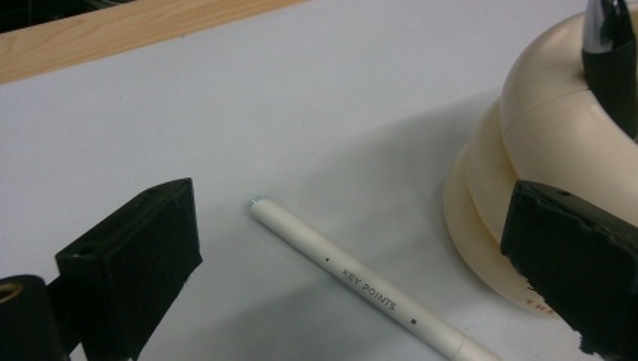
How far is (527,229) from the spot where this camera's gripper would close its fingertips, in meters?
0.054

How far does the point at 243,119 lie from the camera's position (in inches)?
8.40

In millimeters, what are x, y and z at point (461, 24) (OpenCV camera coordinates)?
(112, -123, 256)

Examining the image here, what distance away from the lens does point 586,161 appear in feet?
0.286

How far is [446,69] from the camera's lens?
23.2 centimetres

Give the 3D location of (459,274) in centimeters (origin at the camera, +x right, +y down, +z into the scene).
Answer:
(7.1, 4.7, 16.5)

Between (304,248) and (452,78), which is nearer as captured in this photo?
(304,248)

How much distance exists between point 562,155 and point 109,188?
0.217 metres

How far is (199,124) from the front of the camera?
212mm

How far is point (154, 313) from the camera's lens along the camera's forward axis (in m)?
0.071

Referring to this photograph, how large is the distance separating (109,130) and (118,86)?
3.8 cm

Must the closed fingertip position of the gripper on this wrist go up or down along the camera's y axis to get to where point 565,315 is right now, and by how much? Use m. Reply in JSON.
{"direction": "down", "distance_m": 0.022}

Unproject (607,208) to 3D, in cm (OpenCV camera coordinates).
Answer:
(7.7, 0.7, 8.6)

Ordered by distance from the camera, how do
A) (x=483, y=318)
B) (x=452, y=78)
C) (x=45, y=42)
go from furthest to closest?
(x=45, y=42), (x=452, y=78), (x=483, y=318)

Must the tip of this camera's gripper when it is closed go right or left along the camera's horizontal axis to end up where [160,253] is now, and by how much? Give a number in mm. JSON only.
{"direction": "left", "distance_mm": 46}

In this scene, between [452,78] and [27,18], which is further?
[27,18]

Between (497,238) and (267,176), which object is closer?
(497,238)

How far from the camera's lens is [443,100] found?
219 millimetres

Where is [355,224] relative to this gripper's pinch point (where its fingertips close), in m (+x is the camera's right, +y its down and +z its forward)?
(0.010, 0.016, 0.064)

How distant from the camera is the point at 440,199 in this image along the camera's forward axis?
0.185 meters

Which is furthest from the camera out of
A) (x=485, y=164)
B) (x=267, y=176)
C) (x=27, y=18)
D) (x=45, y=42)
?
(x=27, y=18)

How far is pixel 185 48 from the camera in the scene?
0.246 meters

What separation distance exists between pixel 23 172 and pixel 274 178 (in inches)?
6.06

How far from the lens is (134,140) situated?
0.679 ft

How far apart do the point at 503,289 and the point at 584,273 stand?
0.089 metres

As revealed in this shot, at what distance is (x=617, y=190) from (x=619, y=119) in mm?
27
